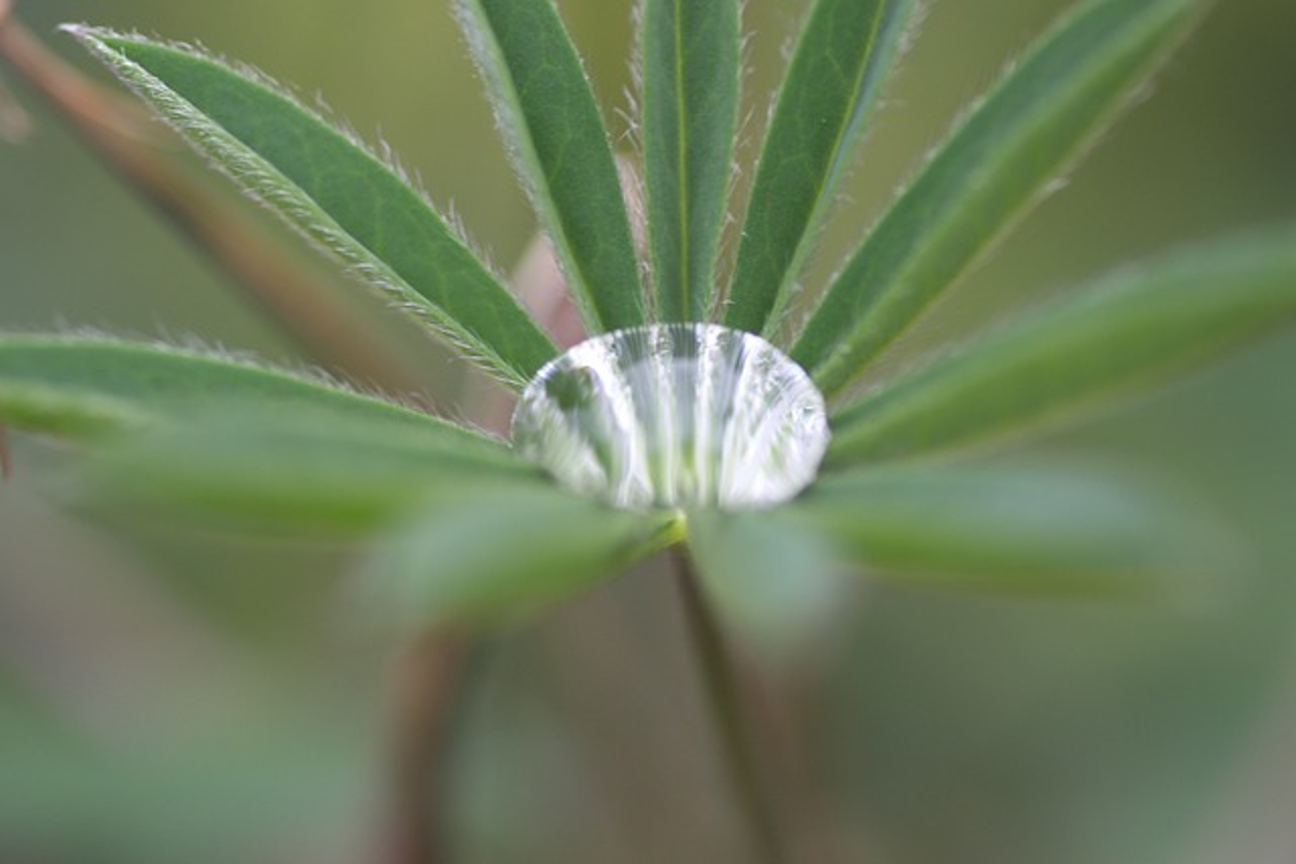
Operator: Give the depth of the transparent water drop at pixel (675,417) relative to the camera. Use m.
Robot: approximately 0.059 metres
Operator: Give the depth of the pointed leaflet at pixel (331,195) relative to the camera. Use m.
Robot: approximately 0.059 metres
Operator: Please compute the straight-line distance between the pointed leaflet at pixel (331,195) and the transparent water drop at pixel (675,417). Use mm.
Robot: approximately 10 millimetres
